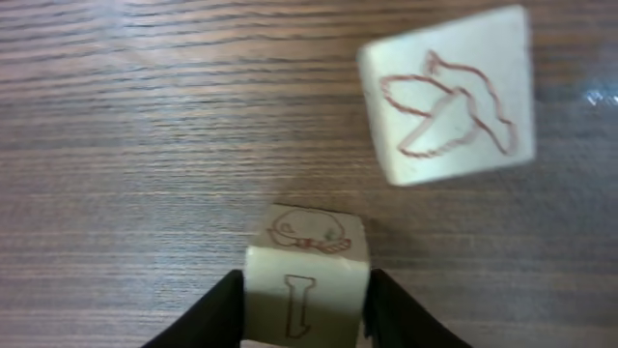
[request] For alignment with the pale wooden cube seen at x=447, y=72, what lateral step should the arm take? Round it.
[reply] right by 3 centimeters
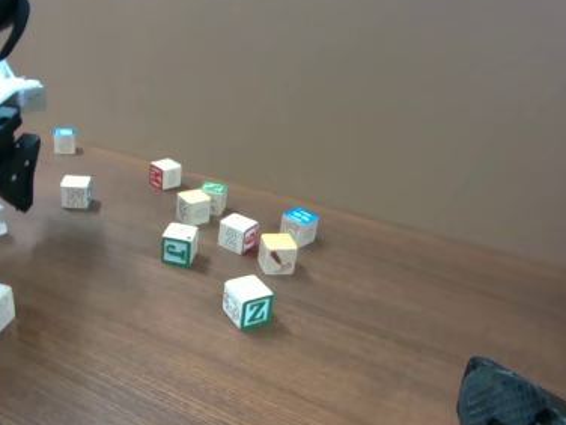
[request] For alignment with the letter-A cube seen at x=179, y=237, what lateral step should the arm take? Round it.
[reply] left by 5 centimeters
